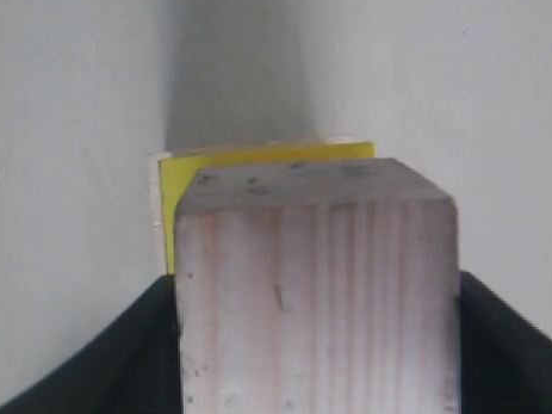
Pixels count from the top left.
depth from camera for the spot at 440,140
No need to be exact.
31 centimetres
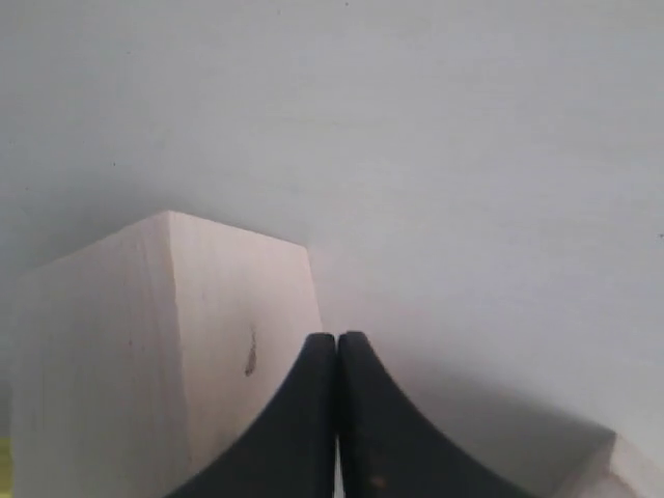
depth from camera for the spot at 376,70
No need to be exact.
22 centimetres
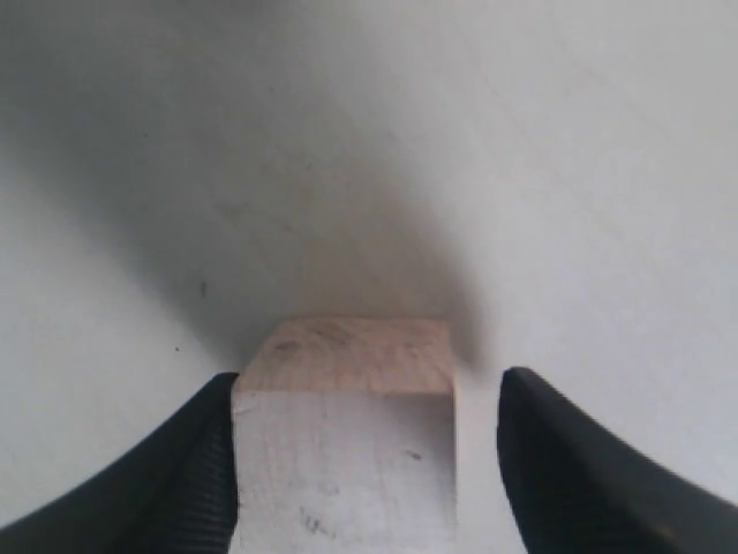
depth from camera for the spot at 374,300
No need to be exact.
13 centimetres
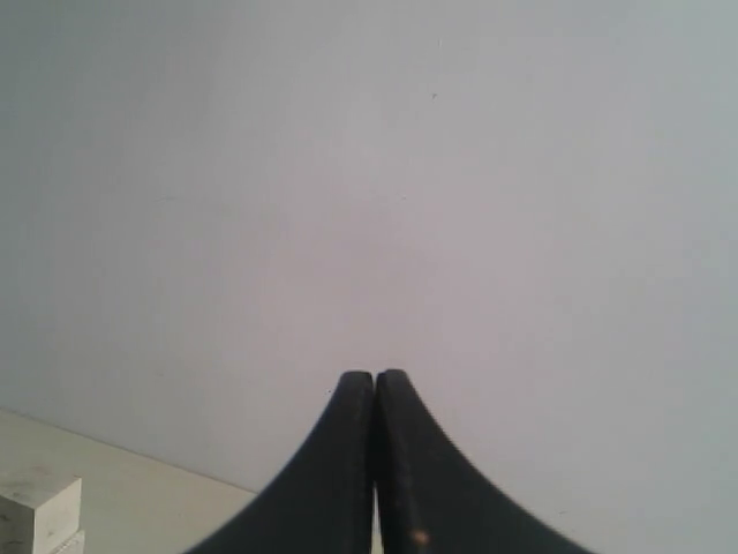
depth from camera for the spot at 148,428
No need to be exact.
79 centimetres
